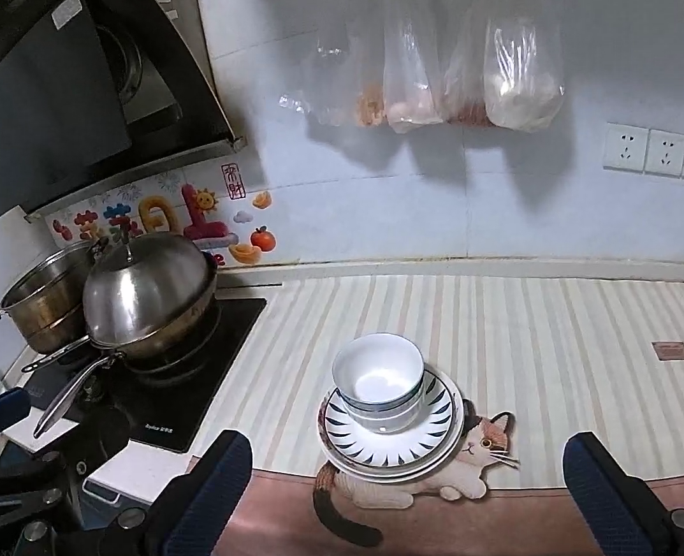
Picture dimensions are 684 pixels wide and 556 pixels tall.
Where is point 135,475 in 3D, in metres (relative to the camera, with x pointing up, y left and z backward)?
(-0.315, 0.367, -0.529)

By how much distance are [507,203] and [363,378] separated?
0.440 metres

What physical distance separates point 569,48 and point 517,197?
31.0 cm

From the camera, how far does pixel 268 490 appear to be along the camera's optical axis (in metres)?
0.479

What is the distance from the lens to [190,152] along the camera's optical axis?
674 millimetres

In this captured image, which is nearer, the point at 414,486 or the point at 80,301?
the point at 414,486

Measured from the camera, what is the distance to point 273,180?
0.784 m

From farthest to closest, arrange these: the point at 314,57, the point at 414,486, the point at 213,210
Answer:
the point at 213,210
the point at 314,57
the point at 414,486

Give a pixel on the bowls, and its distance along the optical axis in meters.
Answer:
[380,379], 0.508 meters

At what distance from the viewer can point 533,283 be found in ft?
2.438

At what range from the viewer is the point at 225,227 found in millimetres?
879

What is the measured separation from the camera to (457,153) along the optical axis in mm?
660

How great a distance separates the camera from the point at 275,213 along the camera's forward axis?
2.732 ft

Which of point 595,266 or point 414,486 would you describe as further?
point 595,266

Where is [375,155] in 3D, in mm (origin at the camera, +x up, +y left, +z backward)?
(232, -57, -704)

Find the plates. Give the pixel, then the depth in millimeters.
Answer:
(392,446), 480 millimeters

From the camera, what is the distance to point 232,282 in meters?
0.952

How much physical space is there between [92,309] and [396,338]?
1.804ft

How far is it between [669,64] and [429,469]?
782 mm
